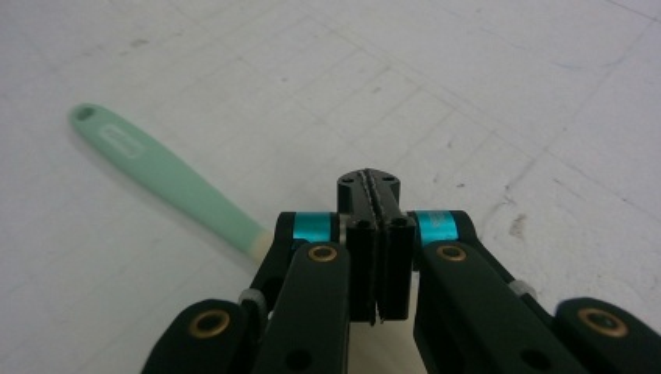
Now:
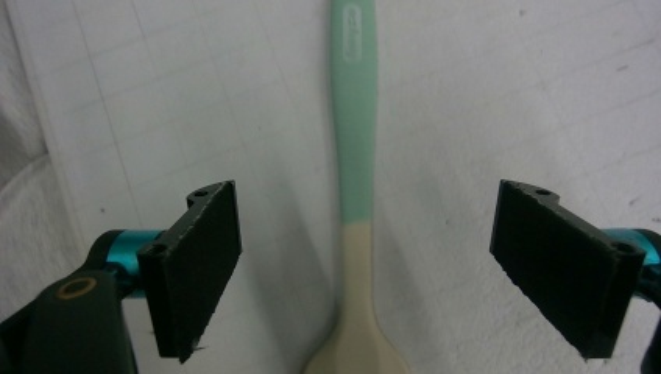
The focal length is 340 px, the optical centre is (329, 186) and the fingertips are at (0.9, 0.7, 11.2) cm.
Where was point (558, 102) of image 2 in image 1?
[338, 128]
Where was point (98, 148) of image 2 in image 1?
out of view
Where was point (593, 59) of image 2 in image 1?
[352, 91]
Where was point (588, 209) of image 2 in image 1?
[402, 196]
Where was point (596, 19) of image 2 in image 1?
[342, 67]
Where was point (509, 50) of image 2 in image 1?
[283, 106]
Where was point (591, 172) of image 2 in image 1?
[390, 168]
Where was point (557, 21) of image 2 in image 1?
[313, 76]
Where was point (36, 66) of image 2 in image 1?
out of view
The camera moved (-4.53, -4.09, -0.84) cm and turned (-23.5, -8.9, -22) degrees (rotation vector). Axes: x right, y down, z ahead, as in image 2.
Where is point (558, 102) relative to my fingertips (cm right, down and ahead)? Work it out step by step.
Match in image 1: (338, 128)
Lens distortion: small
Corrected for the turn = (338, 128) rotated by (23.5, 8.9, 22) degrees = (453, -15)
Shift in y = -15 - 102 = -117 px
Pixels from centre = -15 - 186 = -201 px
Depth = (focal length * move down - pixels from centre * move ahead) / shift = (340 * (-4.09) - (-201) * (-0.84)) / (-117) = (-1390.6 - 168.84) / (-117) = -1559.44 / (-117) = 13.3 cm
Right of the camera = (x - centre x) * depth / focal length = (558 - 329) * 13.3 / 340 = 9.0 cm
Down from the camera = (y - centre y) * depth / focal length = (102 - 186) * 13.3 / 340 = -3.3 cm
Offset = (right, down, depth) - fingertips = (9.0, -3.3, 13.3) - (0.9, 0.7, 11.2) = (8.1, -4.0, 2.1) cm
Would closing now pinch that exact spot? no
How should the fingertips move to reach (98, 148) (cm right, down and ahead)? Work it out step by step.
Match in image 1: out of view, so can't triangulate
Depth: about 13.7 cm
Right of the camera = (x - centre x) * depth / focal length = (98 - 329) * 13.7 / 340 = -9.3 cm
Down from the camera = (y - centre y) * depth / focal length = (148 - 186) * 13.7 / 340 = -1.5 cm
Offset = (right, down, depth) - fingertips = (-9.3, -1.5, 13.7) - (0.9, 0.7, 11.2) = (-10.2, -2.2, 2.5) cm
Would closing now pinch that exact spot? no
